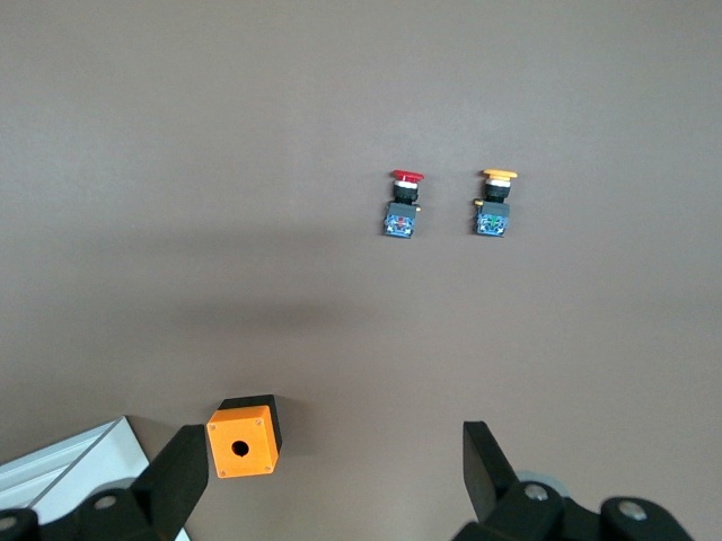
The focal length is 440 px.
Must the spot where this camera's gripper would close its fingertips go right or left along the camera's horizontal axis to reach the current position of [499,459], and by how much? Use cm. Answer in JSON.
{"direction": "right", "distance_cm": 4.9}

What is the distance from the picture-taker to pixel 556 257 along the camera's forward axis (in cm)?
55.1

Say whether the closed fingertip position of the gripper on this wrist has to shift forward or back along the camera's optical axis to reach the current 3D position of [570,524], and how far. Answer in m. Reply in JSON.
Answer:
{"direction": "back", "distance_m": 0.065}

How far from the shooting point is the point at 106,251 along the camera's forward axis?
56.1cm

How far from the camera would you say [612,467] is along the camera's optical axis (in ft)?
1.986

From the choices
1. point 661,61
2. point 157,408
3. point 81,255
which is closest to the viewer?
point 661,61

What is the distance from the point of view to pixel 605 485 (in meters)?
0.611

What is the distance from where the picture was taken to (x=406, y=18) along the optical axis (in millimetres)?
501

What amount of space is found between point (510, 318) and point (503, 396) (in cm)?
10.9

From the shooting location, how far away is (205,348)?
58.3 centimetres

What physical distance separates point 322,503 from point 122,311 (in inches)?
15.21

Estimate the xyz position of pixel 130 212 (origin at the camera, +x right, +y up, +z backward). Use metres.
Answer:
(-0.296, 0.076, -0.550)

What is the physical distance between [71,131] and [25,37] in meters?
0.113

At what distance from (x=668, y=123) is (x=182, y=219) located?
0.606 meters

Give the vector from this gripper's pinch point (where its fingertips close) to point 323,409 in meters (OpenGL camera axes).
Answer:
(-0.044, -0.129, -0.433)

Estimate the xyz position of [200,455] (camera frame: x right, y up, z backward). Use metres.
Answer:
(-0.055, -0.062, -0.146)

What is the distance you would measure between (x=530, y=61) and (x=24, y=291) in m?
0.703

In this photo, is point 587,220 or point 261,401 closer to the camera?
point 587,220

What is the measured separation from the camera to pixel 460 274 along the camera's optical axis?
55.8 cm

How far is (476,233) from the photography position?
0.547 metres

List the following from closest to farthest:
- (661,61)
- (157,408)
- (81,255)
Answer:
(661,61), (81,255), (157,408)

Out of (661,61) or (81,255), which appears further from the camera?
(81,255)

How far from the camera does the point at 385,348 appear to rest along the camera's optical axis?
57.9 centimetres

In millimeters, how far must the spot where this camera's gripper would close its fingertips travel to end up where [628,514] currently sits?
98

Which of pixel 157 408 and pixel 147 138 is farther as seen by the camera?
pixel 157 408

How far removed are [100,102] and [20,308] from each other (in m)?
0.294

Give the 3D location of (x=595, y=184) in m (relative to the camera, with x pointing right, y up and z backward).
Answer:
(0.284, 0.108, -0.533)
